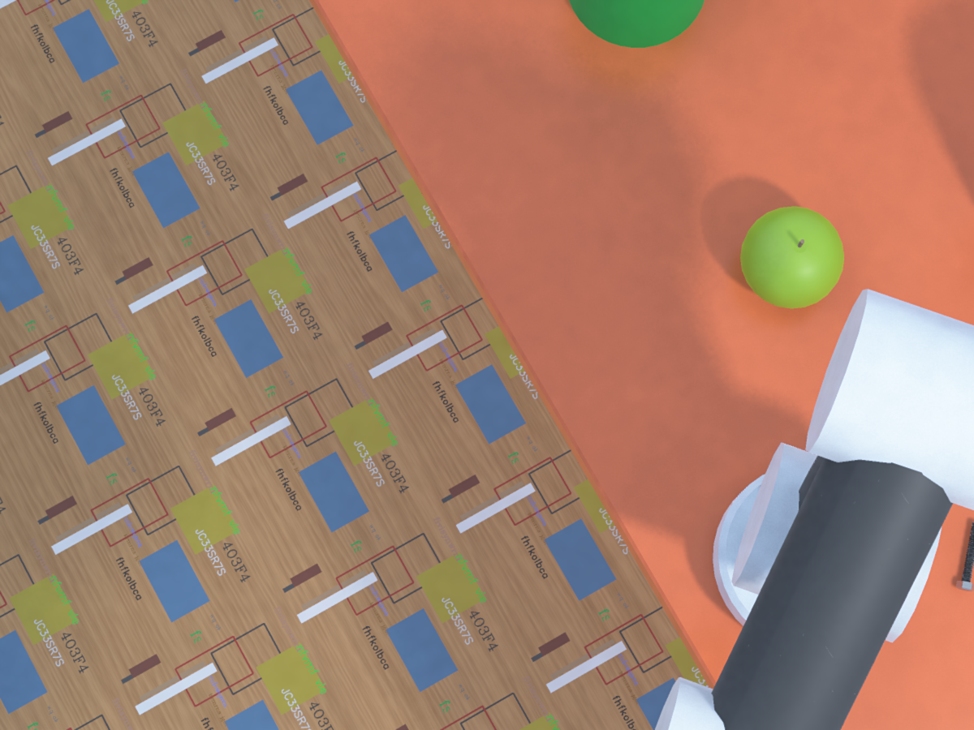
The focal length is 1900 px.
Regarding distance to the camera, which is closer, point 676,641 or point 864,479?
point 864,479

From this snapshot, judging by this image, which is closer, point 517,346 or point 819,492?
point 819,492

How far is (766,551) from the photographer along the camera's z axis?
1.001 meters

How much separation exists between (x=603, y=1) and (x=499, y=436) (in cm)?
70.4

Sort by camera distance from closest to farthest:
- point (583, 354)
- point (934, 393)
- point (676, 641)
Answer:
point (934, 393), point (583, 354), point (676, 641)

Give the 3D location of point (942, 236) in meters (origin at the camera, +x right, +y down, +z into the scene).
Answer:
(0.284, -0.080, 1.186)

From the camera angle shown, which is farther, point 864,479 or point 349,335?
point 349,335

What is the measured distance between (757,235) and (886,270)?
99mm

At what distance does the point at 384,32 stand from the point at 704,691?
0.495 m

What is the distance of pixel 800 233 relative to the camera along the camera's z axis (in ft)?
3.701

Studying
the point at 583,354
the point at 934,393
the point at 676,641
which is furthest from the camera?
the point at 676,641

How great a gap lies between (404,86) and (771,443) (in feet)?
1.055

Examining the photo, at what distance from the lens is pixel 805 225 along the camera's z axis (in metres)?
1.131

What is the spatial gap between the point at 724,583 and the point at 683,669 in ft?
2.153

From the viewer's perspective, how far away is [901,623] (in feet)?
3.296

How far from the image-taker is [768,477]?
3.450 feet

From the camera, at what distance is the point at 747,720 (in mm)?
910

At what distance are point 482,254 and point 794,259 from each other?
19.4 cm

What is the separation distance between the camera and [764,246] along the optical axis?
1.132 meters

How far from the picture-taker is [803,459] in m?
1.020

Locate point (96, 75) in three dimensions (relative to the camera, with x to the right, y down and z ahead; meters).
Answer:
(-0.383, -0.283, 1.861)

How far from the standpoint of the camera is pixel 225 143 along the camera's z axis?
1848 mm

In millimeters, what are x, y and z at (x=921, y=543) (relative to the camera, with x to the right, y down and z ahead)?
(204, 84, 892)
